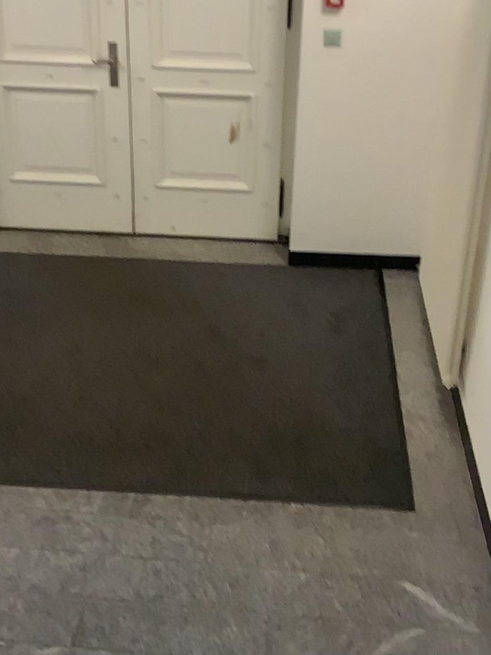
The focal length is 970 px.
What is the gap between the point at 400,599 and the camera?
334 cm

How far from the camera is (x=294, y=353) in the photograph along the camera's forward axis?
4.70 metres

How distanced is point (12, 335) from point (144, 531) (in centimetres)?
157

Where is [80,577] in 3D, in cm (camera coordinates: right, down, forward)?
(-57, 86, 340)

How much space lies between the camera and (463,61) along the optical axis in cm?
418

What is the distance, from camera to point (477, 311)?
3.96 meters

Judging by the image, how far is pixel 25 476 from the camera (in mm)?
3854

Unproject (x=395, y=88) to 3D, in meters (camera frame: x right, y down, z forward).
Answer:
(0.77, -1.22, 4.87)

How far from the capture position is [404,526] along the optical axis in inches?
145

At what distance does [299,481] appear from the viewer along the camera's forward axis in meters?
3.88

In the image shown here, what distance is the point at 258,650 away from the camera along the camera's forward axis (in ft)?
10.3

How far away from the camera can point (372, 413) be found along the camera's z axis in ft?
14.0

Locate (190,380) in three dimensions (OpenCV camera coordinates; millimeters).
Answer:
(-256, 243, 4479)
